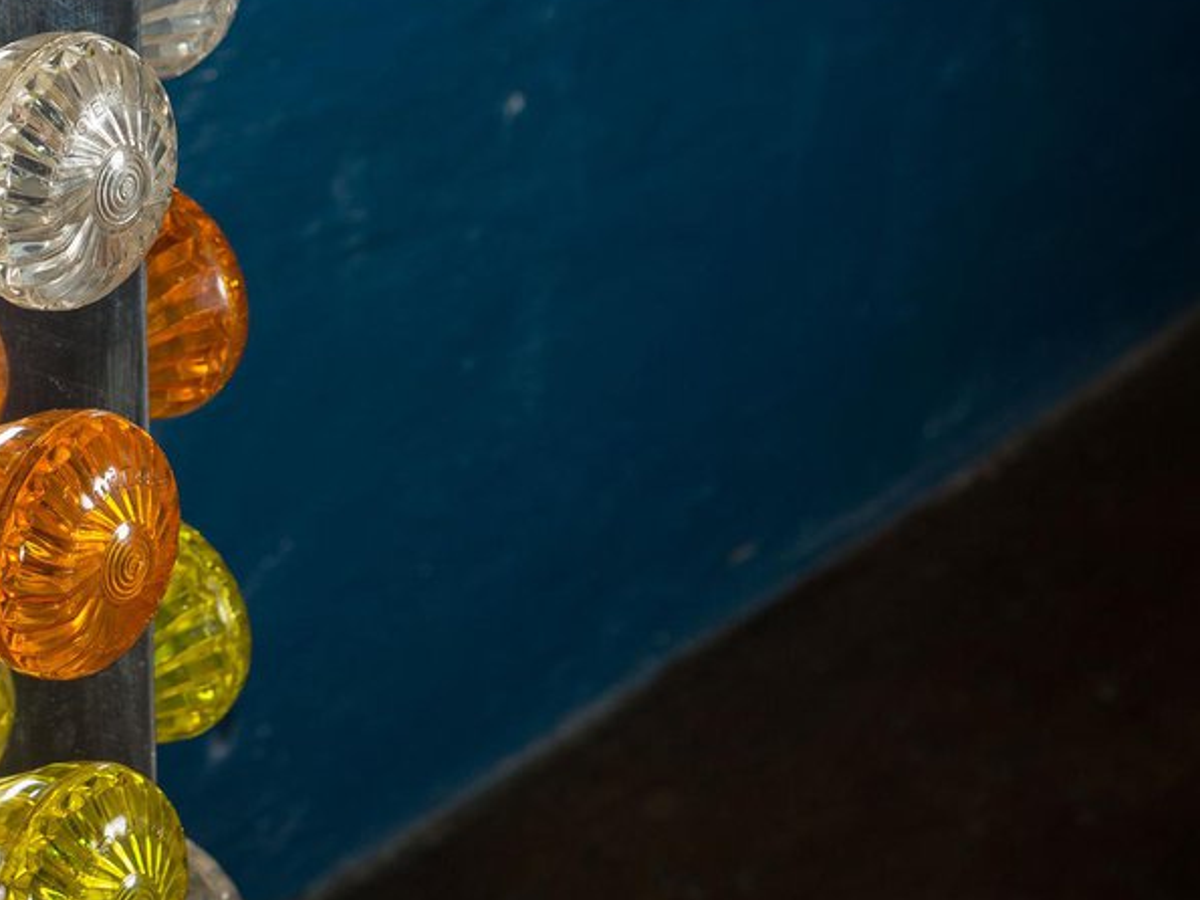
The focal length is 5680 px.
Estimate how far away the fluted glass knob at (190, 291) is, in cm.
129.0
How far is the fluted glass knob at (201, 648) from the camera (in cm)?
131.9
